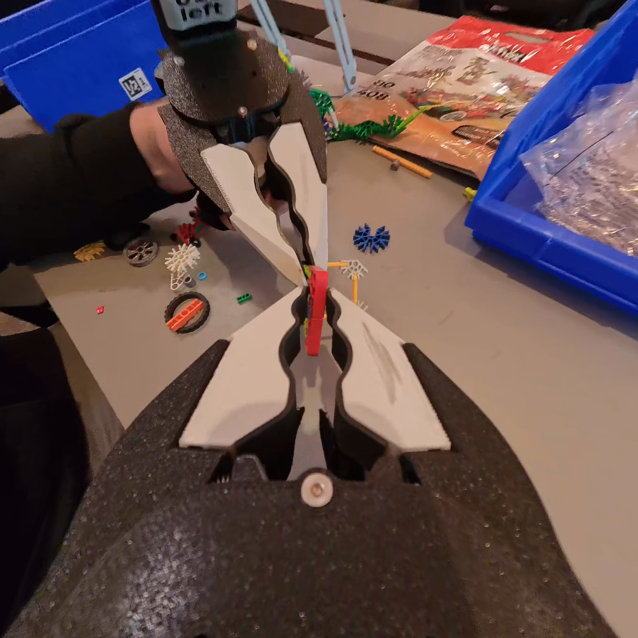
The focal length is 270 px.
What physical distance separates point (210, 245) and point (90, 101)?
1.150ft

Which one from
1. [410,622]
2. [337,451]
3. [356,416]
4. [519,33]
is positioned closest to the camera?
[410,622]

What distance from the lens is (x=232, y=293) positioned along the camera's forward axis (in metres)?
0.278

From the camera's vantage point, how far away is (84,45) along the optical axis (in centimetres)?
36.9

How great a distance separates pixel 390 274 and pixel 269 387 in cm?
21.6

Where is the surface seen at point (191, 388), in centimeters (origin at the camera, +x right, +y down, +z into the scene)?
(-3.7, 2.0, 7.7)

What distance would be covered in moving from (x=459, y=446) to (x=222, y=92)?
0.676ft

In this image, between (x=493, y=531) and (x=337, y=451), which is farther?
(x=337, y=451)

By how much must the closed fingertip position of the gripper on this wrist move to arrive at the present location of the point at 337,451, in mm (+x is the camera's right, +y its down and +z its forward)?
(14, 116, 51)

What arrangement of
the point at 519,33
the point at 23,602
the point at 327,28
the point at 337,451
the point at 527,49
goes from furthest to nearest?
1. the point at 327,28
2. the point at 519,33
3. the point at 527,49
4. the point at 23,602
5. the point at 337,451

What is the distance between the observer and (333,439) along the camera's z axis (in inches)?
8.15

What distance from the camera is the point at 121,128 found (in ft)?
0.759

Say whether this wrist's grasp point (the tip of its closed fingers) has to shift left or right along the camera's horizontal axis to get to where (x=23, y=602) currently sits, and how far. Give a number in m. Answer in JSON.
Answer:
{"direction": "left", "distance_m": 0.284}

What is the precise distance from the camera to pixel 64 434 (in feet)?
1.045

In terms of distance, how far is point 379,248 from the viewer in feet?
0.916

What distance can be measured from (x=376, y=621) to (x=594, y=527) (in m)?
0.227

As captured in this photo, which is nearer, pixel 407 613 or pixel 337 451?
pixel 407 613

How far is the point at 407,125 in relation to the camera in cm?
32.8

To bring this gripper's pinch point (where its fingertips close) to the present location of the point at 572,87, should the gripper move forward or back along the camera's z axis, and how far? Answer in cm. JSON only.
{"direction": "forward", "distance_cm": 8.4}

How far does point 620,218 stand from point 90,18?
843 mm

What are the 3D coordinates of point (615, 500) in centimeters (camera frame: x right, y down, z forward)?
(19.0, 11.6, 17.1)

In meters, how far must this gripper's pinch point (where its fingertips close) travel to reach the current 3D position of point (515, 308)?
0.190

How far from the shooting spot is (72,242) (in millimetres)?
300

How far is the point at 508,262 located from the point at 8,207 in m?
0.479

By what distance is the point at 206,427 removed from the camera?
0.067 m

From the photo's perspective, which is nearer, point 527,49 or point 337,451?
point 337,451

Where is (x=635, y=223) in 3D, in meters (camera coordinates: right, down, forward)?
(0.247, -0.075, 0.209)
